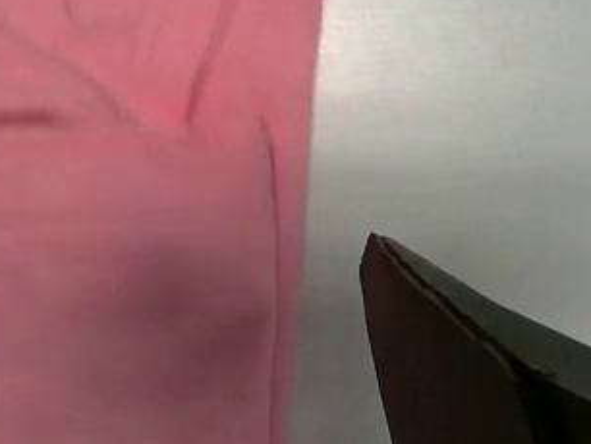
The photo places the spot at [85, 165] at a depth of 0.242 m.
Going straight from the spot at [76, 311] to the spot at [39, 317] covers 0.013 m.
The spot at [570, 392] and the spot at [308, 309] differ in depth, and the closer of them is the spot at [570, 392].
From the lens, the spot at [39, 317] is about 0.250 m away.
The actual distance between the spot at [85, 165] and the spot at [308, 309] is close to 0.086 m.
The z-distance from the camera to the spot at [76, 311] is 0.249 m.
A straight line from the spot at [570, 392] to the spot at [174, 327] would be 0.183 m long.
